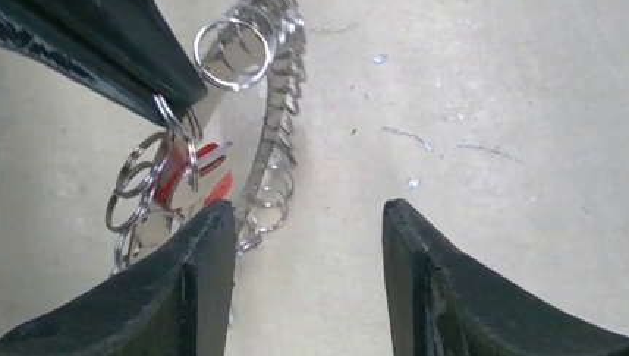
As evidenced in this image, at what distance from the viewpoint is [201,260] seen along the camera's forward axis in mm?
105

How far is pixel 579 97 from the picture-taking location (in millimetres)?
338

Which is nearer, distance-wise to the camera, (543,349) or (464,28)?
(543,349)

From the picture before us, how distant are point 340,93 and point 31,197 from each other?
0.17 m

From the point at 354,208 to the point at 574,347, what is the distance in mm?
251

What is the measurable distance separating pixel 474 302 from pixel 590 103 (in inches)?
11.29

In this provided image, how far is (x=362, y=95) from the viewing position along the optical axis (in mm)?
337

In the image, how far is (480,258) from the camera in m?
0.32

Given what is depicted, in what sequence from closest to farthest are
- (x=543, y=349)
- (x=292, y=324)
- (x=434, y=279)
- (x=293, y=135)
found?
(x=543, y=349)
(x=434, y=279)
(x=292, y=324)
(x=293, y=135)

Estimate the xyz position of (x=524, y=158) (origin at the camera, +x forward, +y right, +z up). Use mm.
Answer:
(329, 108, 10)

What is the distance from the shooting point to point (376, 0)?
351 millimetres

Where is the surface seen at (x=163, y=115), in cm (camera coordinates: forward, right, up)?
(16.5, -3.9, 1.6)

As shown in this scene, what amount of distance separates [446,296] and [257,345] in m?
0.23

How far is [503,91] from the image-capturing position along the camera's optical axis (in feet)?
1.11

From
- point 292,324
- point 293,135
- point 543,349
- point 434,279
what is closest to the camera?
point 543,349

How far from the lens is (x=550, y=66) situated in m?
0.34

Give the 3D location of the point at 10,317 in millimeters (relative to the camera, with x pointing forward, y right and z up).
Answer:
(306, -145, -66)

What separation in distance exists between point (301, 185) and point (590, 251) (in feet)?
0.48

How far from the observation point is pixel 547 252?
1.039ft

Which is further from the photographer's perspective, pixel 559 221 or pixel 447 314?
pixel 559 221

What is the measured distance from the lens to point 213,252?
11.5cm

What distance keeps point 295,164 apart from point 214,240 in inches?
8.14
